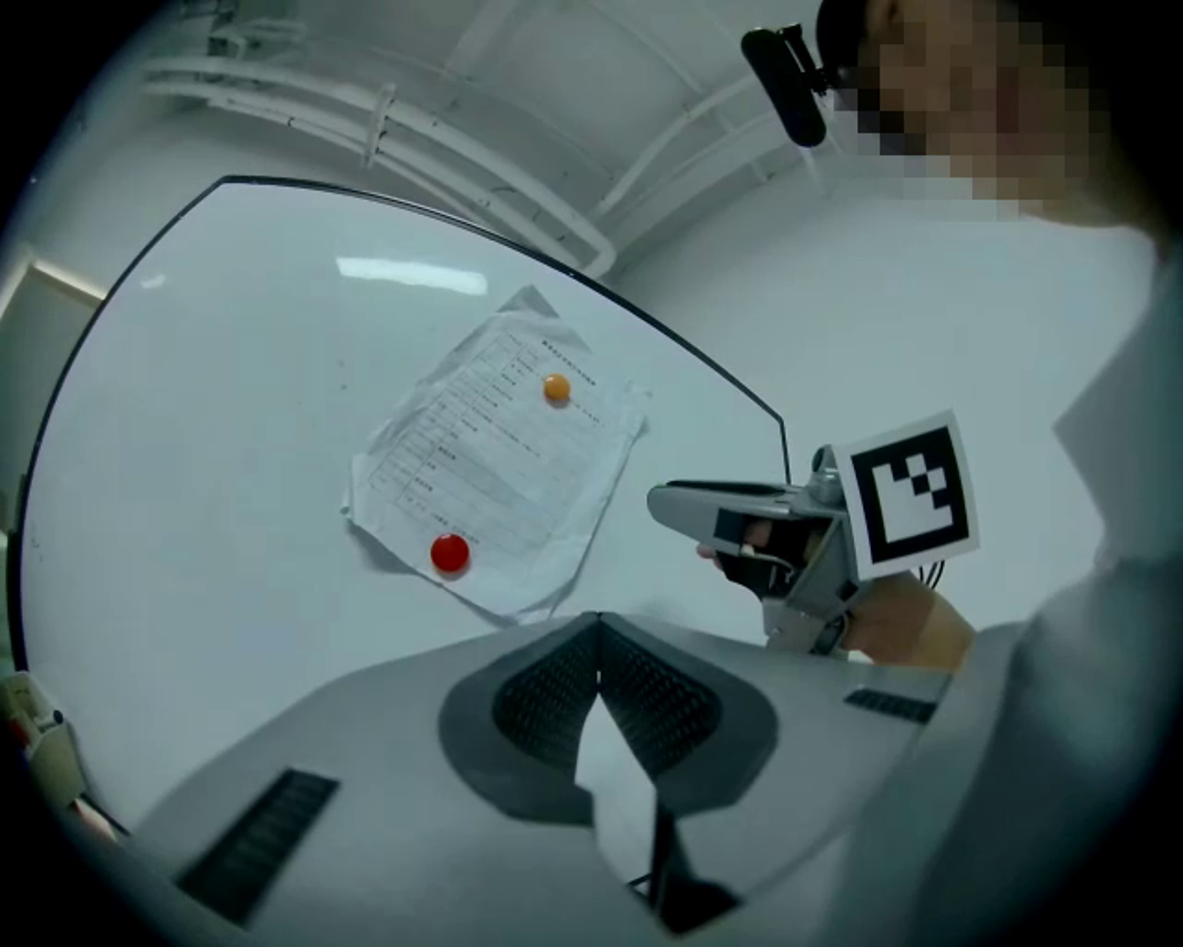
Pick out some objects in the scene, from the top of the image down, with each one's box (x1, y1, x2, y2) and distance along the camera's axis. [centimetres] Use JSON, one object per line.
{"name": "white paper sheet", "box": [344, 289, 647, 621], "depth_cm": 25.4}
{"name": "orange round magnet", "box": [543, 374, 571, 401], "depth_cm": 28.0}
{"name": "red round magnet", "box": [431, 535, 470, 573], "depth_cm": 19.7}

